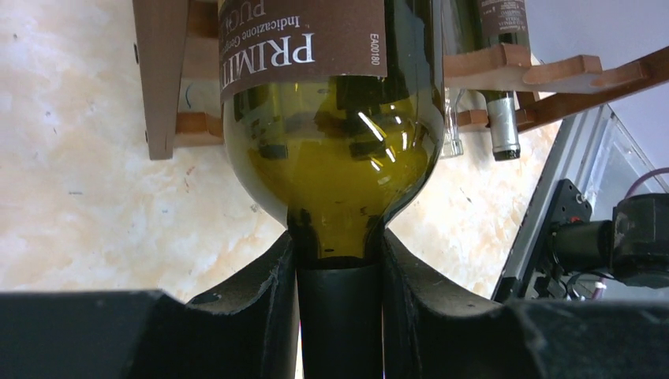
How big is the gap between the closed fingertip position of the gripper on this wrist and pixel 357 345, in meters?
0.054

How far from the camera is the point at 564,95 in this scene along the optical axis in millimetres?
380

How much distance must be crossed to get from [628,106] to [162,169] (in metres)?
0.703

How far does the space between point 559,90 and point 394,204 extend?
277 millimetres

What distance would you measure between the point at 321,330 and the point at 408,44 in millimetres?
86

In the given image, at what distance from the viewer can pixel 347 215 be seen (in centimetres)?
10.0

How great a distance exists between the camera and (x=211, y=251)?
25.6cm

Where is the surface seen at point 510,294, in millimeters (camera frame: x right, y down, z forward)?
(198, 123, 394)

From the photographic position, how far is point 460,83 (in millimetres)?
235

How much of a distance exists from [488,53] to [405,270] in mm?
182

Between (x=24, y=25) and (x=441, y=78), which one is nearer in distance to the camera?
(x=441, y=78)

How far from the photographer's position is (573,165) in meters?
0.500

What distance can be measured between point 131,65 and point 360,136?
0.798ft

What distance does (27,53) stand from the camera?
0.225 m

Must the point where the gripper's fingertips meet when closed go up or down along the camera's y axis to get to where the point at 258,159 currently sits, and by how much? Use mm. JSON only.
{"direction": "up", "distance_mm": 27}

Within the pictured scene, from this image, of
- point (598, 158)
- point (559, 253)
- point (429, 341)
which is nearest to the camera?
point (429, 341)

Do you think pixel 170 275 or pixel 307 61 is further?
pixel 170 275

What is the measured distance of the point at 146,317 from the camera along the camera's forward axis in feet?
0.109

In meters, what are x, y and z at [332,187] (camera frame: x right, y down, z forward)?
(-0.002, -0.001, 0.094)

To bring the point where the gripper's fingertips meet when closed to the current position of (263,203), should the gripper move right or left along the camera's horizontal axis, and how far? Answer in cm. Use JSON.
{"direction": "left", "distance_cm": 2.3}

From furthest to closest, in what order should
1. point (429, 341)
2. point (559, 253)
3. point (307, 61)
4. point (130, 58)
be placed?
1. point (559, 253)
2. point (130, 58)
3. point (307, 61)
4. point (429, 341)

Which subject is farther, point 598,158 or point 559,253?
point 598,158

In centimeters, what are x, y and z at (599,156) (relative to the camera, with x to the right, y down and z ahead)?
(41.1, -5.2, 53.4)

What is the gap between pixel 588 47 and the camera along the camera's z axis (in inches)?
20.77

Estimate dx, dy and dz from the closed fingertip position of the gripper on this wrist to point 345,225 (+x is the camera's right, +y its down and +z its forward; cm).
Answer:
(0.1, -0.9, -4.8)

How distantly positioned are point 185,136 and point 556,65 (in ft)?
0.934

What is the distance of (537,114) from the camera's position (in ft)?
1.344
